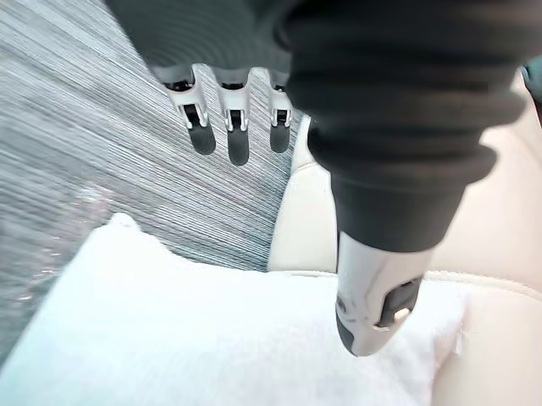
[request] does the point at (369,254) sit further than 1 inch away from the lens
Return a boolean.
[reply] True
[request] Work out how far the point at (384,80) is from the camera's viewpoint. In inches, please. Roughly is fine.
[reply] 2 inches.
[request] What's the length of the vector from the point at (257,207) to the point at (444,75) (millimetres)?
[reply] 470 millimetres.
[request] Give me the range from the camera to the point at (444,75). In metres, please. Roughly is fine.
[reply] 0.05 metres.
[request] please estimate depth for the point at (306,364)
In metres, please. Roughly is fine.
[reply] 0.17 metres.
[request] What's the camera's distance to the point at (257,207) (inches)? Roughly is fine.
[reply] 20 inches.
